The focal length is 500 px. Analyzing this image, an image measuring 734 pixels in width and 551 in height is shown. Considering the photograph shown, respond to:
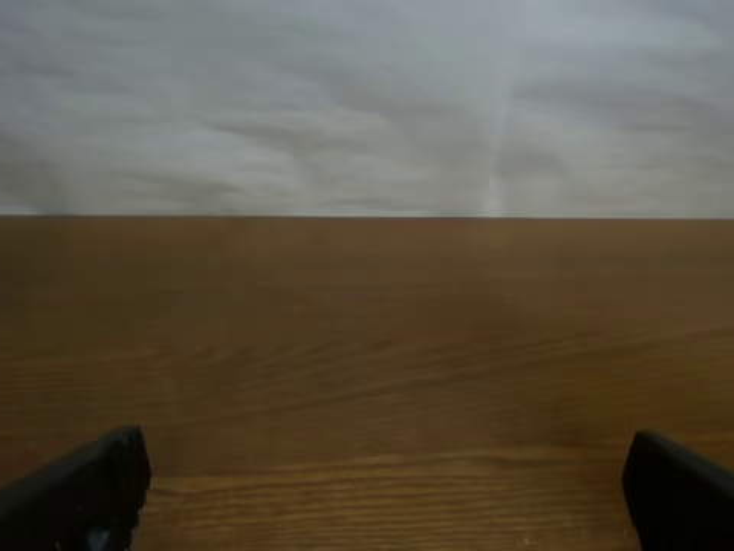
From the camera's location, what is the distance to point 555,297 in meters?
0.490

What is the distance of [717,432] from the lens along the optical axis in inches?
13.42

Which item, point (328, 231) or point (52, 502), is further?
point (328, 231)

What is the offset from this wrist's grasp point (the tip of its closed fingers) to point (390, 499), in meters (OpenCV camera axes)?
(0.011, 0.093, 0.188)

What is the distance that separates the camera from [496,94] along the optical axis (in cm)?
59.3

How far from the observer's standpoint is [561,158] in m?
0.642

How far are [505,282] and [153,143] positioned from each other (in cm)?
42.3

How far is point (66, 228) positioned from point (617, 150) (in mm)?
684

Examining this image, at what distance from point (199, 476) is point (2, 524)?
0.249m

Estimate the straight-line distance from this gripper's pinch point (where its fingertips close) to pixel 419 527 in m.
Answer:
0.204

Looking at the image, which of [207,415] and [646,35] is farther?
[646,35]

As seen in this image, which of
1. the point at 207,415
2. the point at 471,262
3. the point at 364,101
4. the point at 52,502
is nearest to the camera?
the point at 52,502

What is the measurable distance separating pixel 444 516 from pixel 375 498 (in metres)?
0.040

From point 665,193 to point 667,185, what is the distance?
11mm

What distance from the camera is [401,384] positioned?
36.8 cm

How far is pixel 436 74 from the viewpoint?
1.884 feet

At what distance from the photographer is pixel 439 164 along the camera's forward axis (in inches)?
24.70

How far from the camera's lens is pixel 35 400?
33.6 cm

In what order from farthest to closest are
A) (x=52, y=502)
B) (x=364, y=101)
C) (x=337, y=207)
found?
1. (x=337, y=207)
2. (x=364, y=101)
3. (x=52, y=502)

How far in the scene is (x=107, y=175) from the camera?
58.3 centimetres

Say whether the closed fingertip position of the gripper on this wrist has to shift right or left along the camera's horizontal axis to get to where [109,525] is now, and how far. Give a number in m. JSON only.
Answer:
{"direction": "left", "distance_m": 0.048}

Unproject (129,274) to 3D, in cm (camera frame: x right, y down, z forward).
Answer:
(-23.0, -0.1, 48.5)

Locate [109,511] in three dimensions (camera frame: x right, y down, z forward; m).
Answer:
(-0.045, 0.041, 0.086)

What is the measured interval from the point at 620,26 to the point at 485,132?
0.634 feet

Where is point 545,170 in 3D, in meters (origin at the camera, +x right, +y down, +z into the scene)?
(0.236, -0.139, 0.648)

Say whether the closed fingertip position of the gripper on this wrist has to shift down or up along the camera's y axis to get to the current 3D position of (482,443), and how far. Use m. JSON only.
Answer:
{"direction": "down", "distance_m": 0.074}

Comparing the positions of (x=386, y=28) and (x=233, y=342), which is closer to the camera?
(x=233, y=342)
